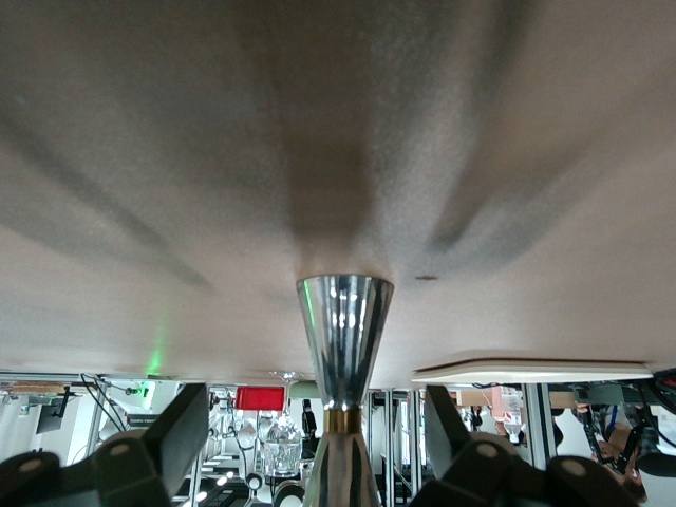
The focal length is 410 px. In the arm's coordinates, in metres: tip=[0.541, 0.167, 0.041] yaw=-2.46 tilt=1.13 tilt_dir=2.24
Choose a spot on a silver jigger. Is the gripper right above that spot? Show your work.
Silver jigger: at (343, 338)
Spot straight below the gripper: (315, 412)
Offset right in the image ≈ 0.012 m
Offset up in the image ≈ 0.023 m
Image right, in the arm's axes = (cos(yaw), sin(yaw)) = (cos(-2.46), sin(-2.46)) = (-0.777, -0.630)
Image up, in the arm's axes = (-sin(yaw), cos(yaw)) = (0.630, -0.777)
Move = offset right × image right + offset up × image up = 0.012 × (-0.777, -0.630) + 0.023 × (0.630, -0.777) = (0.005, -0.025) m
Goal = tip + move = (0.541, 0.167) + (0.005, -0.025) = (0.546, 0.142) m
Length of the move = √(0.005² + (-0.025)²) = 0.025 m
Lined up (within 0.02 m)? 0.025 ≥ 0.02, so no
